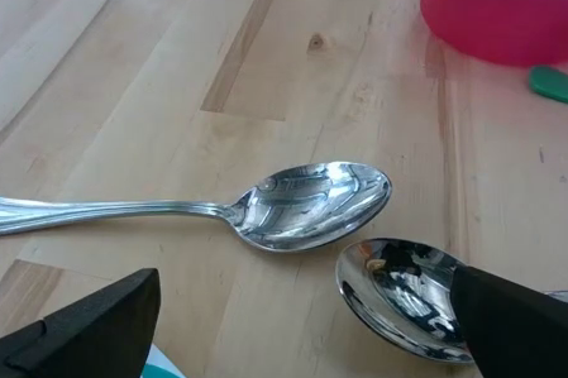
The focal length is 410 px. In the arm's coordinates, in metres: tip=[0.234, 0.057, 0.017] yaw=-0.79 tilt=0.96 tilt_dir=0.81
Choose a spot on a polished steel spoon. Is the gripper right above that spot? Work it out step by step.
Polished steel spoon: pixel (177, 211)
Where the gripper would land: (303, 332)
Offset right in the picture ≈ -0.050 m
Offset up in the picture ≈ 0.049 m
Picture right, in the arm's axes = (cos(yaw), sin(yaw)) = (cos(-0.79), sin(-0.79)) = (0.704, -0.710)
Picture up, in the arm's axes = (-sin(yaw), cos(yaw)) = (0.710, 0.704)
Move = offset right × picture right + offset up × picture up = -0.050 × (0.704, -0.710) + 0.049 × (0.710, 0.704) = (0.000, 0.070) m
New position = tip + move = (0.234, 0.057) + (0.000, 0.070) = (0.234, 0.127) m
Distance to move = √(0.000² + 0.070²) = 0.070 m
Lined up (within 0.02 m)? 0.070 ≥ 0.02, so no
